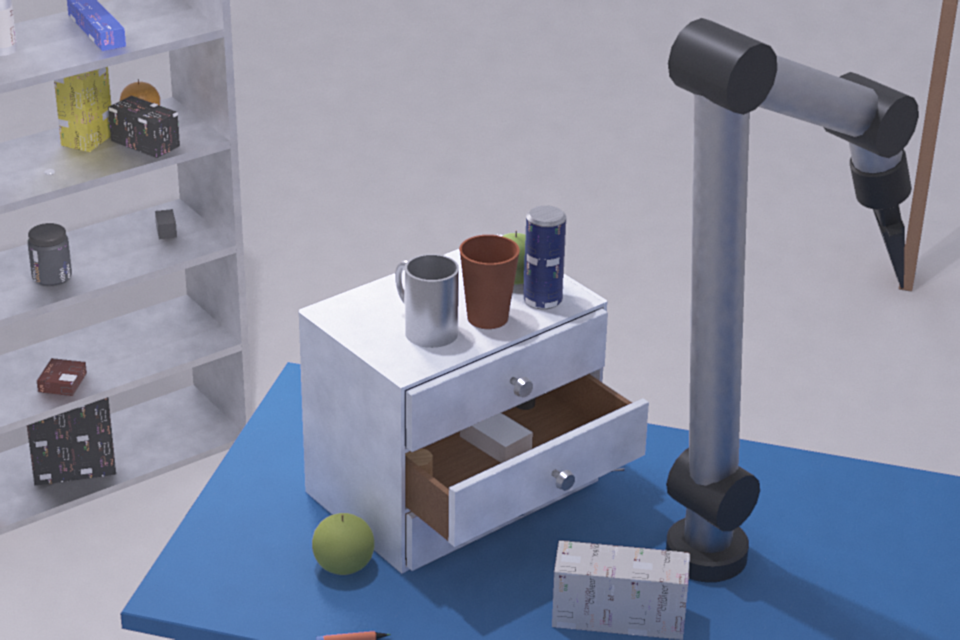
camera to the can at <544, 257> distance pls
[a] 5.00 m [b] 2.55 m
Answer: b
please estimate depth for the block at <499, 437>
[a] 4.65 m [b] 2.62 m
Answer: b
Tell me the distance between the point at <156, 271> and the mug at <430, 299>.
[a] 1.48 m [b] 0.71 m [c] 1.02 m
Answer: a
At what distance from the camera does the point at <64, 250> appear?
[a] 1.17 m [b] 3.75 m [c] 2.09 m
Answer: b
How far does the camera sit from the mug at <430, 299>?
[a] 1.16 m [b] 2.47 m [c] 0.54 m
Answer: b
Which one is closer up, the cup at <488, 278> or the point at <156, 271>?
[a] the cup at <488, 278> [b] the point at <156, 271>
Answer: a
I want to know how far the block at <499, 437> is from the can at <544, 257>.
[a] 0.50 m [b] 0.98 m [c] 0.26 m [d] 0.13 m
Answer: c
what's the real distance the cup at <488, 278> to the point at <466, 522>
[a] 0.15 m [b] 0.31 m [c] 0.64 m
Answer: b
